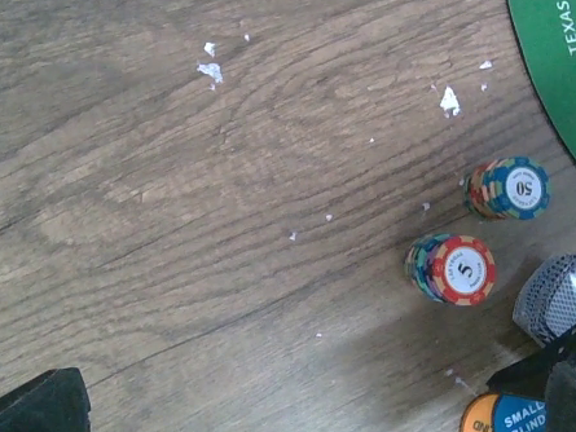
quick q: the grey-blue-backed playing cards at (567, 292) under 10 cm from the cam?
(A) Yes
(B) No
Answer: (B)
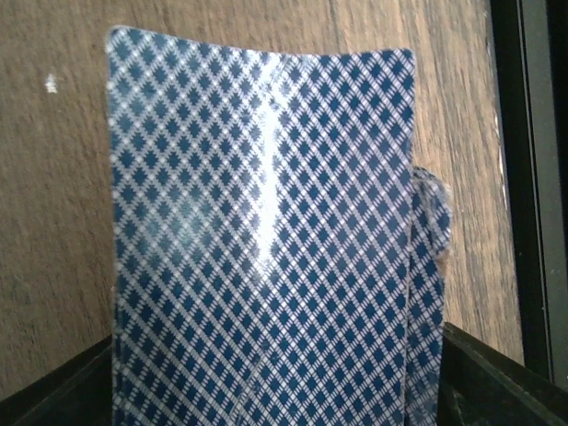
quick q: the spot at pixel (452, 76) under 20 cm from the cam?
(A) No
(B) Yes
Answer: (B)
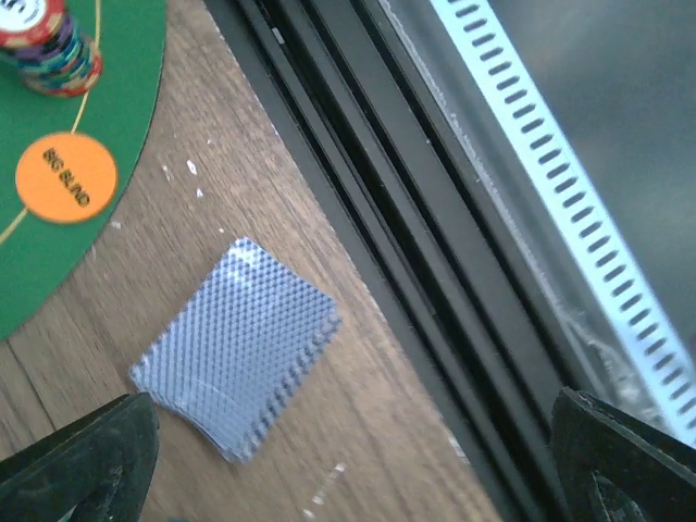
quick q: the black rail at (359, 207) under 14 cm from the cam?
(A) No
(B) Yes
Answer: (A)
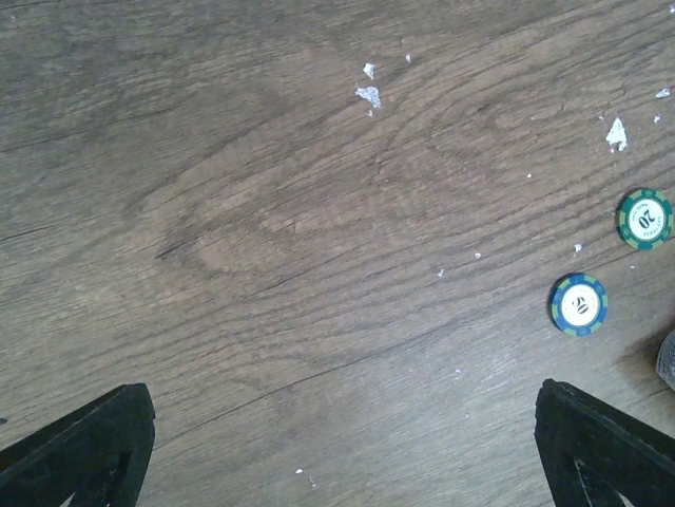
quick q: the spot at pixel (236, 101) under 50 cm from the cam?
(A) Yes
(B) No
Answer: (A)
